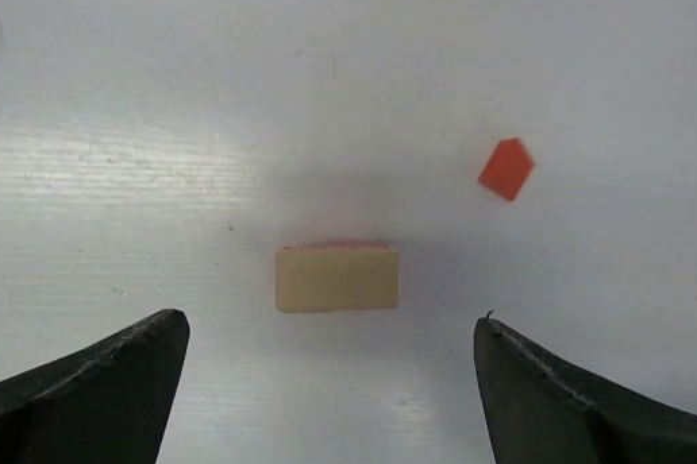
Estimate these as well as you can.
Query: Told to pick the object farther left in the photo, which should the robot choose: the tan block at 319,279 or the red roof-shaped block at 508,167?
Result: The tan block.
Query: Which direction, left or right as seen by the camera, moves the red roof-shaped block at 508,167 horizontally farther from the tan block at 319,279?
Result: Right.
